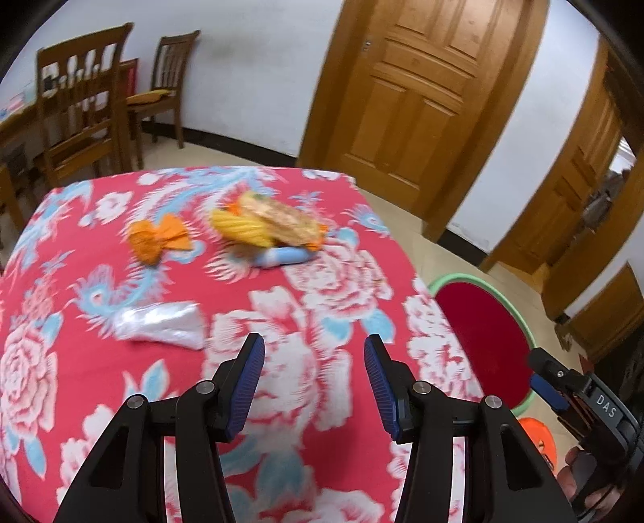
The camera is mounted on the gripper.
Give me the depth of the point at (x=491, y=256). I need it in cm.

128.7 cm

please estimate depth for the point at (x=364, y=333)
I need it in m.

0.222 m

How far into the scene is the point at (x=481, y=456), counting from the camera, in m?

0.047 m

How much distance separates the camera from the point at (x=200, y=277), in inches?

8.5 in

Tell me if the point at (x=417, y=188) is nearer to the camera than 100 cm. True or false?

False

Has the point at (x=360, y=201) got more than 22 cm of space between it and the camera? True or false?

True

